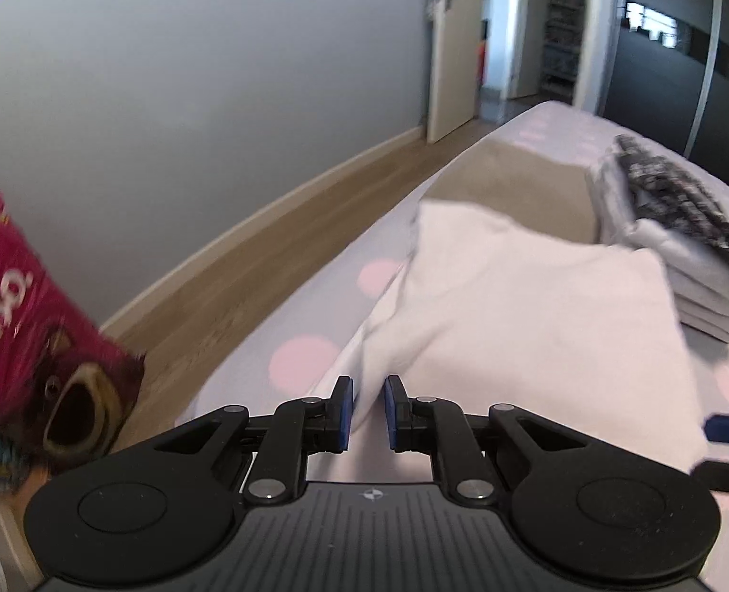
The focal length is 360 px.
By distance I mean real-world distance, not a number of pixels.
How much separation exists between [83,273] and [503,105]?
3364 millimetres

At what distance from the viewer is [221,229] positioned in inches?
46.11

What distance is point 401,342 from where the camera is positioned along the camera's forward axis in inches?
6.34

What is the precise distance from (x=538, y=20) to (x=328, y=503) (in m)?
4.525

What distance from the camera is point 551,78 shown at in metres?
3.464

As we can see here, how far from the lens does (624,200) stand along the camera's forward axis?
34.1 cm

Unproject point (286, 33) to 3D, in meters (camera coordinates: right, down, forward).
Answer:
(-0.281, -0.925, 0.981)

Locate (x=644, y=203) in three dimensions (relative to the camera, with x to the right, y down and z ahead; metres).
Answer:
(0.313, -0.105, 0.297)

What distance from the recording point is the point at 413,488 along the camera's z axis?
0.060 m

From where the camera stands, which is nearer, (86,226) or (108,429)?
(108,429)

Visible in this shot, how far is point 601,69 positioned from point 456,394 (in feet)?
8.522

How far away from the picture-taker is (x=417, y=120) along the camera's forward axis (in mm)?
1865

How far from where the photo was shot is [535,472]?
59 millimetres

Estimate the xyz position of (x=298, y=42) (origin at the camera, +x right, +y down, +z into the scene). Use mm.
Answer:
(-245, -927, 1041)

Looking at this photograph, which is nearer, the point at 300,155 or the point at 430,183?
the point at 430,183

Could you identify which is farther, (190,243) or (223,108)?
(190,243)

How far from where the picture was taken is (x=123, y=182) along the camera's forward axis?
0.802m

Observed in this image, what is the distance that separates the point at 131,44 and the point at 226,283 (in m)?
0.828

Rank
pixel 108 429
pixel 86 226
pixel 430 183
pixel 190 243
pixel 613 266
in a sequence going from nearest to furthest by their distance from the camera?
1. pixel 613 266
2. pixel 430 183
3. pixel 108 429
4. pixel 86 226
5. pixel 190 243

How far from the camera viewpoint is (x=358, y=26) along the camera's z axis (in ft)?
3.939

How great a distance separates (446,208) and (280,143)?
1.141 m

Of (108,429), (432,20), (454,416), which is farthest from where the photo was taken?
(432,20)

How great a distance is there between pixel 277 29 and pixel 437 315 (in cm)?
125.2
